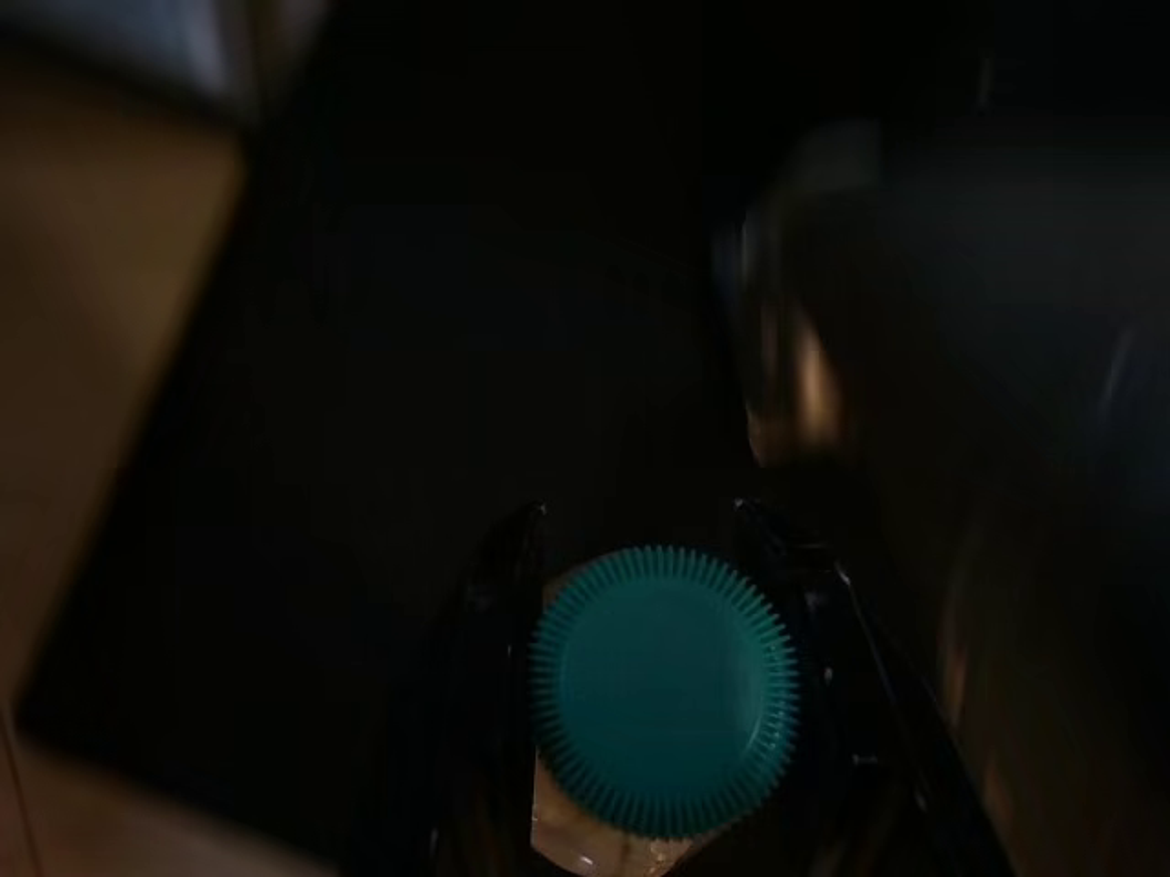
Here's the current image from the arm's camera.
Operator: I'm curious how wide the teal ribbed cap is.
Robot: approx. 2.7 centimetres
